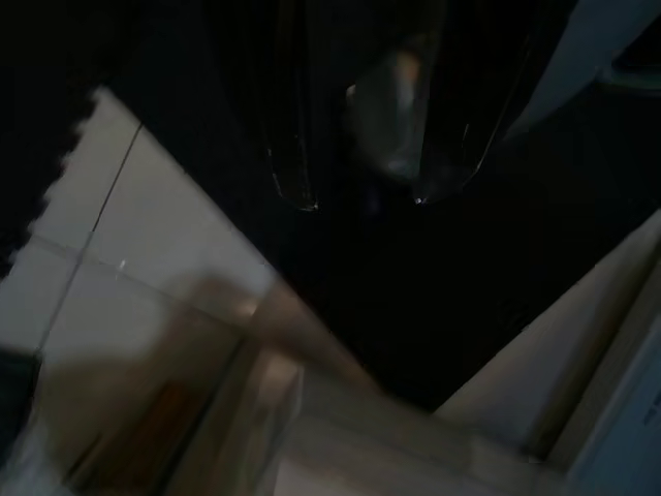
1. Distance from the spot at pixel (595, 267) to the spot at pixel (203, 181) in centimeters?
65.3 cm
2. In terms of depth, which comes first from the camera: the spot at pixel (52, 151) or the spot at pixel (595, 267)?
the spot at pixel (52, 151)
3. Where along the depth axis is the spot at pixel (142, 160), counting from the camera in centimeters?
59.8 cm
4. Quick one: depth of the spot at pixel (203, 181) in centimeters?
61.5 cm
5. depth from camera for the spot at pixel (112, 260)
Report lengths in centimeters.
62.1 cm
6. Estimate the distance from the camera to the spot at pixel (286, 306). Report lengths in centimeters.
66.3 cm
